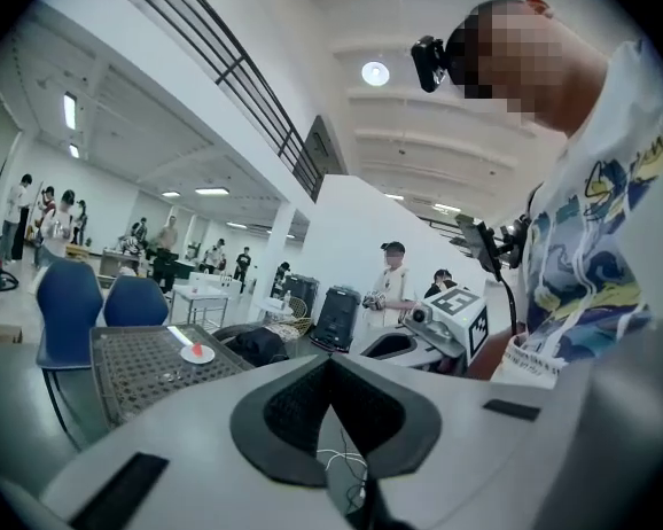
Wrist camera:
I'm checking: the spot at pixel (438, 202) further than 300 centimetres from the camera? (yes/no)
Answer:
Yes.
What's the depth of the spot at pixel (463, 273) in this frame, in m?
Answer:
2.795 metres.
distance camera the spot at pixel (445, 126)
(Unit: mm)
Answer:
3188 millimetres.
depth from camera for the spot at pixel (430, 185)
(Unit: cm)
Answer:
553.6 centimetres.
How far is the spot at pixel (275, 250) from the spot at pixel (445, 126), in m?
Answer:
4.987 metres.
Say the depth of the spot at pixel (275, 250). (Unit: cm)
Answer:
284.9 centimetres.
